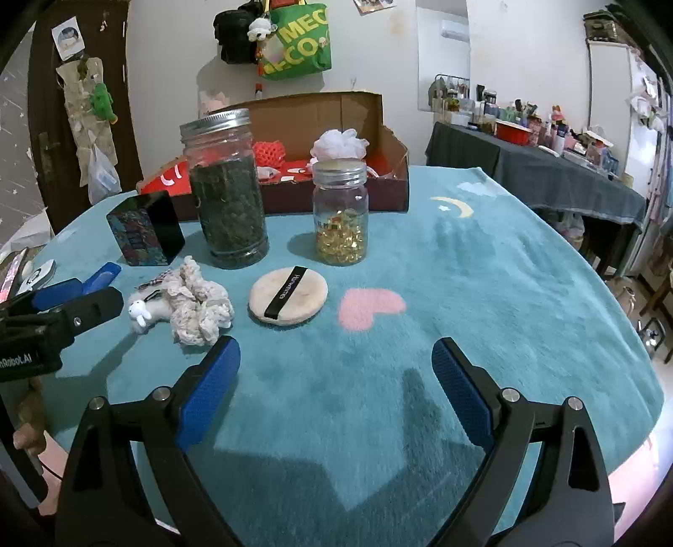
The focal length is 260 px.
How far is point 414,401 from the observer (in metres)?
0.11

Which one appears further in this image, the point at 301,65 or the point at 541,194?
the point at 301,65

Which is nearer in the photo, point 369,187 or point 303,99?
point 369,187

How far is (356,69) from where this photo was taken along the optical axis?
995 millimetres

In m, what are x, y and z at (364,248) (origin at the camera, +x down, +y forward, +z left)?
(-0.016, 0.210, -0.025)

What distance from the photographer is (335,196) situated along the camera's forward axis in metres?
0.18

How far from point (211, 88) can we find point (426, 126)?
3.861 ft

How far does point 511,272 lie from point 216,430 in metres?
0.24

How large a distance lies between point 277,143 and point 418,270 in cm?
36.4

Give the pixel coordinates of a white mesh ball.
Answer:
(340, 142)

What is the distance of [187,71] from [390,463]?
1.70 meters

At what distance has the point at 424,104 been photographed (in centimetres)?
107.8

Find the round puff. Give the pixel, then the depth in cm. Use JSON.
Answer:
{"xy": [288, 301], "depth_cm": 15.8}

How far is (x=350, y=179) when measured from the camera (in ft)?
0.56

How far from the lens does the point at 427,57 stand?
3.004ft

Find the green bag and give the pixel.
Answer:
(301, 40)

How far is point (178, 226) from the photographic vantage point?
233 mm

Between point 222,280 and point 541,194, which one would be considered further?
point 541,194

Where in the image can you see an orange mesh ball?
[269,153]

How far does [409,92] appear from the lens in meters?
1.04

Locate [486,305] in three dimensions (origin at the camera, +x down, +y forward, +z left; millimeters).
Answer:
(26, 160, -108)

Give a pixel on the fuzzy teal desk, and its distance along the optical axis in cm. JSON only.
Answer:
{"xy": [483, 274], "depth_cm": 18.8}
